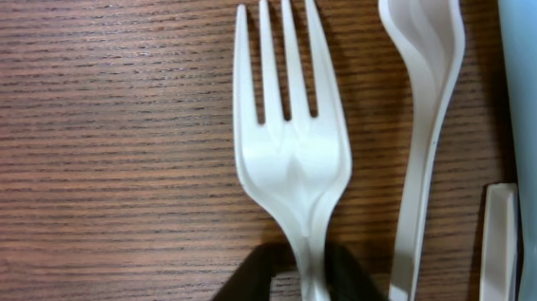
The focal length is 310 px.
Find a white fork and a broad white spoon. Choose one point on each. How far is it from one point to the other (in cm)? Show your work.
White fork: pixel (294, 155), depth ≈ 8.7 cm
Broad white spoon: pixel (420, 15), depth ≈ 7.7 cm
Gap across the image ≈ 4.8 cm
Depth gap = 8.7 − 7.7 = 1.0 cm
Total distance = √(gap across the image² + depth gap²) = √(4.8² + 1.0²) = 4.9 cm
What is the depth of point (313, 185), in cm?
8.8
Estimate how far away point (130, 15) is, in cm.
8.3
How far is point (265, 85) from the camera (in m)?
0.085
